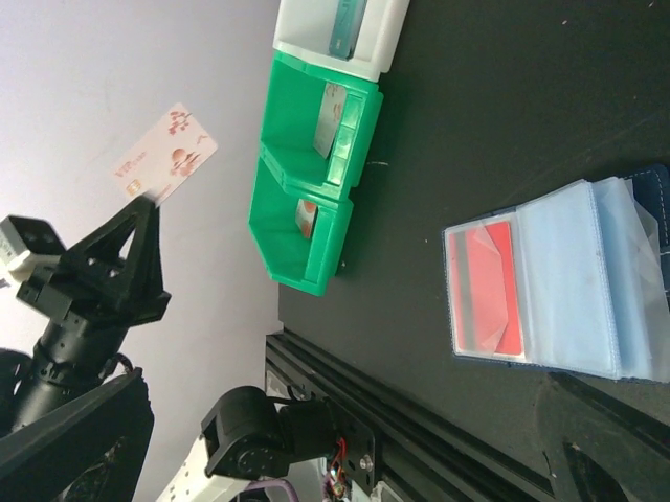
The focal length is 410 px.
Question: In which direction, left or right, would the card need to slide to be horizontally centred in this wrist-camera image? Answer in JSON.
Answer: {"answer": "right"}

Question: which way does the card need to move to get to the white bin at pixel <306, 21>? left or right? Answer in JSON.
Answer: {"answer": "right"}

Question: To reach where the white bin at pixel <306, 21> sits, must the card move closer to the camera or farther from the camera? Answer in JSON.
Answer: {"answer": "farther"}

